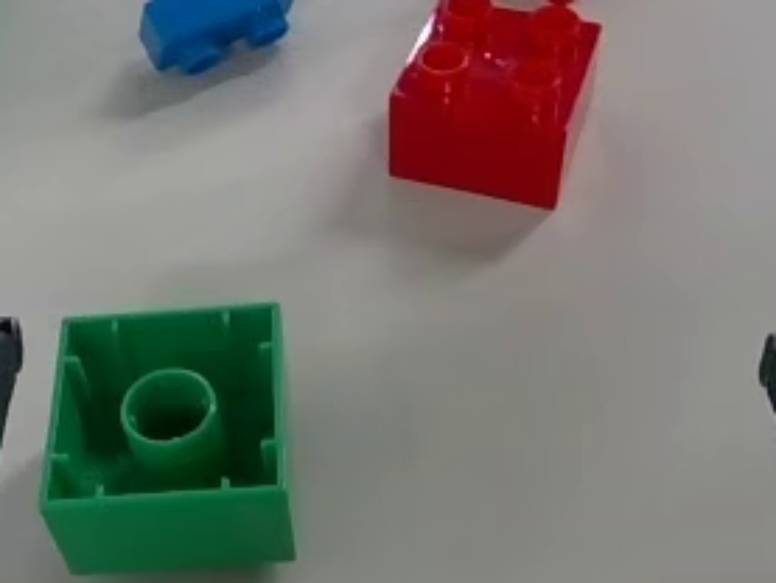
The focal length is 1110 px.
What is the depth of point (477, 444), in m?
0.169
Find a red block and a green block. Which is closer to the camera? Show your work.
Red block: at (494, 88), depth ≈ 19.3 cm
Green block: at (163, 475), depth ≈ 15.3 cm
Depths: 15.3 < 19.3
Closer to the camera: green block
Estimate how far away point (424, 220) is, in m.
0.201
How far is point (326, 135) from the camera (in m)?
0.216
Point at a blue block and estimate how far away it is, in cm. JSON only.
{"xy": [233, 9], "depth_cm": 22.8}
